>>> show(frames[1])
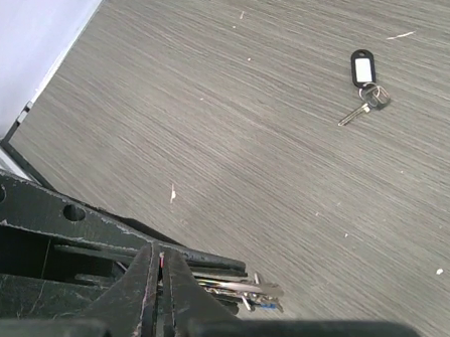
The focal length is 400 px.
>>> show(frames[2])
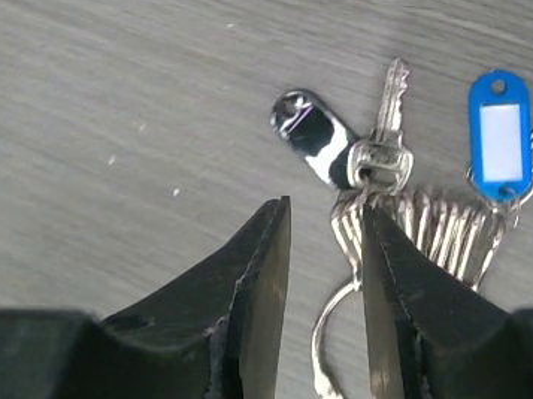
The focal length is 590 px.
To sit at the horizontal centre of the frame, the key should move left.
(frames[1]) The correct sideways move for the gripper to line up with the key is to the right.
